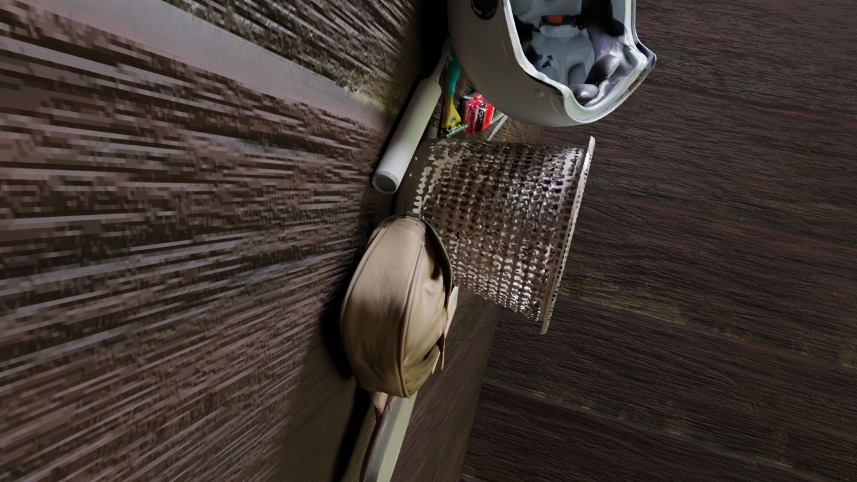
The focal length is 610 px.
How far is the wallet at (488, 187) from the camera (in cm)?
104.0
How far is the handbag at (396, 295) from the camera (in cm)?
61.5
